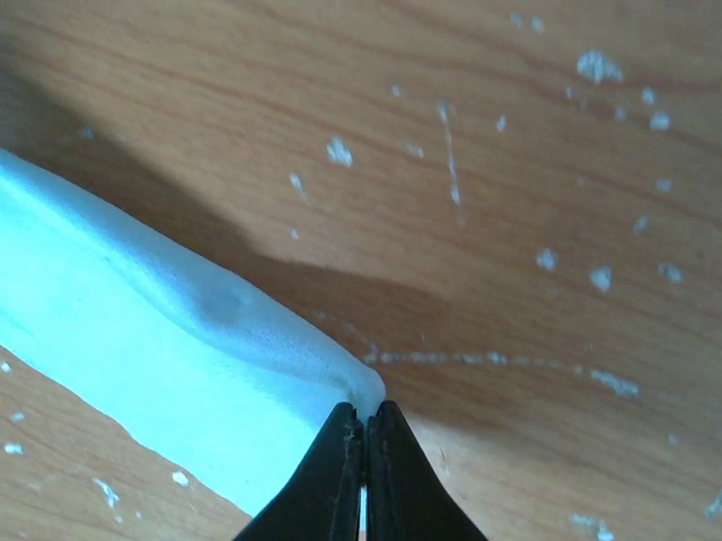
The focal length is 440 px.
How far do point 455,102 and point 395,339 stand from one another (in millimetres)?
56

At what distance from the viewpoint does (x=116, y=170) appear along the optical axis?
113 mm

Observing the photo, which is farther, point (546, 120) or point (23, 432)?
point (23, 432)

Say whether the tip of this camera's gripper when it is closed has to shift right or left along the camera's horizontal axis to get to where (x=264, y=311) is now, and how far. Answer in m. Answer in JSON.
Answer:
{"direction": "left", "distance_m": 0.022}

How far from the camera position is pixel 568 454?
0.104 m

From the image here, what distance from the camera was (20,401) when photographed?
0.431ft

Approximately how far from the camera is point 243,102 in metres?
0.103

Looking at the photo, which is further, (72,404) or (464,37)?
(72,404)

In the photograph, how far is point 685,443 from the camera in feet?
0.324

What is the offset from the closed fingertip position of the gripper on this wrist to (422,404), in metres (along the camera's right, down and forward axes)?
(0.014, 0.001, 0.013)

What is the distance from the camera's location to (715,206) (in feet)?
0.293

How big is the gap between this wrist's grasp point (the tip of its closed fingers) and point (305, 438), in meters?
0.018

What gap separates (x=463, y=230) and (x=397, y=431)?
0.046 meters

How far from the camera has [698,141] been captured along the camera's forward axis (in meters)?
0.088

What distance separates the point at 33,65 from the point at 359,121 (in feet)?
0.283

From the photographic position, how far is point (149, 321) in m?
0.104

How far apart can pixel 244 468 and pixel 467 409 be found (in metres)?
0.058

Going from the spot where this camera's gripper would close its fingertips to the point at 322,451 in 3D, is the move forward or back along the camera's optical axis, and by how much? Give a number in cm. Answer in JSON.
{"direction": "back", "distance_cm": 2.6}

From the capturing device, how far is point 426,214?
10.0 centimetres

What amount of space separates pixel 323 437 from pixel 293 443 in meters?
0.034

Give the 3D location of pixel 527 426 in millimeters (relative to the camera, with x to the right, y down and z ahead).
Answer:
(40, 38, 105)

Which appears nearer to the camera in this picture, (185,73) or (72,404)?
(185,73)

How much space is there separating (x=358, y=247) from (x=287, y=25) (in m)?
0.053

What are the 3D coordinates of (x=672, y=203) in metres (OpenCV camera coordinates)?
(0.065, -0.014, 0.091)

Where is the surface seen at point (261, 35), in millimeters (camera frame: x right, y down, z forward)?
(-23, -53, 100)
